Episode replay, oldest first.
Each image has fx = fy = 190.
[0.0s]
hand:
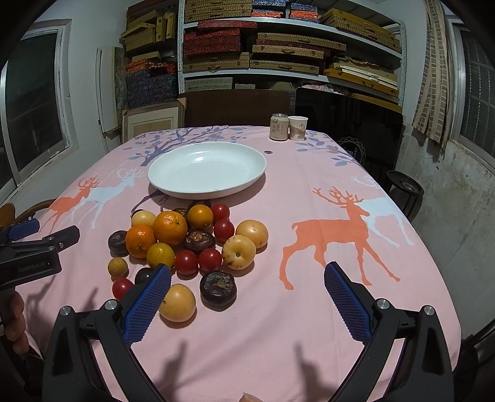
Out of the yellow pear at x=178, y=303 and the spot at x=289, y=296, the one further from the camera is the spot at x=289, y=296.
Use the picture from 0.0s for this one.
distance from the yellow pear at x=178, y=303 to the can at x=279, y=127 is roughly 60 cm
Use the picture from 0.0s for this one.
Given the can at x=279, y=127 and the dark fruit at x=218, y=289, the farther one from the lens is the can.
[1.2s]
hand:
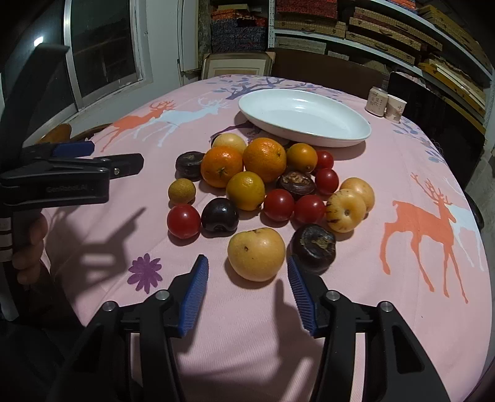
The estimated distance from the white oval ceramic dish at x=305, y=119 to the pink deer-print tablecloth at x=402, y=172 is 21 cm.
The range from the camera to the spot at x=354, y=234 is 17 cm.
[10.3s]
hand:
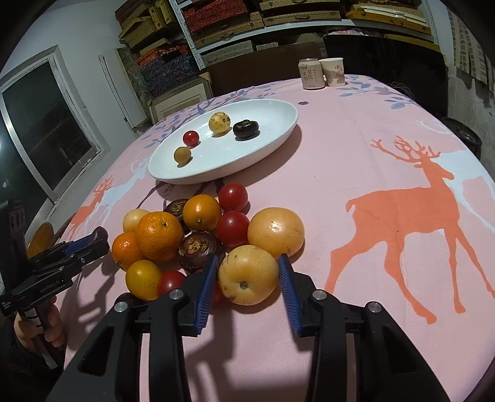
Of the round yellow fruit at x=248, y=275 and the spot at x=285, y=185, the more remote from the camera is the spot at x=285, y=185.
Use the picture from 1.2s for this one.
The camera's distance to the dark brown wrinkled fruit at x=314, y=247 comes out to 14 cm.
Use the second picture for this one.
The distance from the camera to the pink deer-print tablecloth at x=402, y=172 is 25 cm.
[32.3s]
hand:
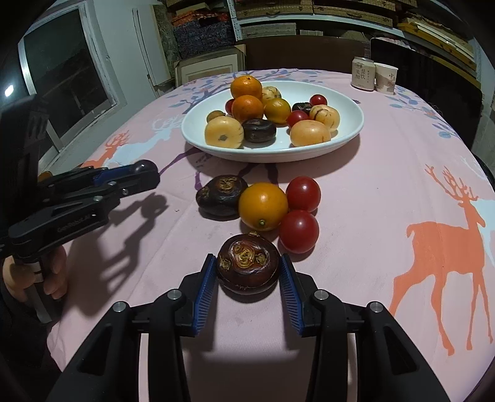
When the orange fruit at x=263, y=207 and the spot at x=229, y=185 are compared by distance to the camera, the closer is the orange fruit at x=263, y=207.
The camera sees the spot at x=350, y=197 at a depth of 16 cm.
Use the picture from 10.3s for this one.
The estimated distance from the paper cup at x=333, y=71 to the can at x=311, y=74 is 7 cm.
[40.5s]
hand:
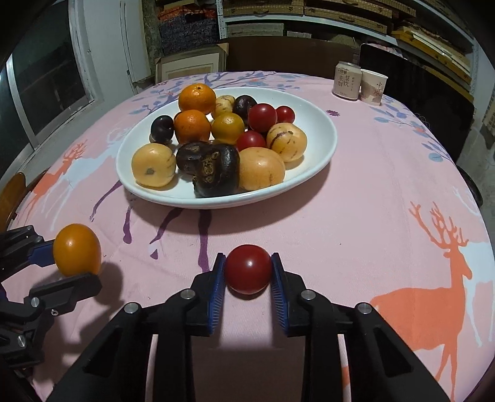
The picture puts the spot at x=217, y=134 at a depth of 19 cm.
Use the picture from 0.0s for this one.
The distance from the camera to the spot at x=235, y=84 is 127 cm.
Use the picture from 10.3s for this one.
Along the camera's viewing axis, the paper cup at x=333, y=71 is 37 cm out.
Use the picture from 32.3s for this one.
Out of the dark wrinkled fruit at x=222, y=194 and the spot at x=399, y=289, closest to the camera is the spot at x=399, y=289.
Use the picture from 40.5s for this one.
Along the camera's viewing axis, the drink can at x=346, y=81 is 31 cm out.
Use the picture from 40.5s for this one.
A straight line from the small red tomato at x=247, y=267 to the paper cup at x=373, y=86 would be 47 cm long.
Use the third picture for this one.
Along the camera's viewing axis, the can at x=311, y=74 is 39 cm out.
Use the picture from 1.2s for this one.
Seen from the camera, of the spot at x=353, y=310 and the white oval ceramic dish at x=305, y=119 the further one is the white oval ceramic dish at x=305, y=119.
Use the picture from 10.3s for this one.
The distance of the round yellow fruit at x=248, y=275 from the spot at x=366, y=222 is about 11 cm.
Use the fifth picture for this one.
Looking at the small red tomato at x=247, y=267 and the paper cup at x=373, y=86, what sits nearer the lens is the small red tomato.
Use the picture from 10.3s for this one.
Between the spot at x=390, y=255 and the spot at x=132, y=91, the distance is 193 cm.
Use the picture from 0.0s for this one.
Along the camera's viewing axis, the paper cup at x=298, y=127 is 60 cm out.
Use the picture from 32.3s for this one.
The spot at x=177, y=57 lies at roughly 121 cm from the camera.
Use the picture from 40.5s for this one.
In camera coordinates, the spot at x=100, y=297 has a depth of 11 cm.
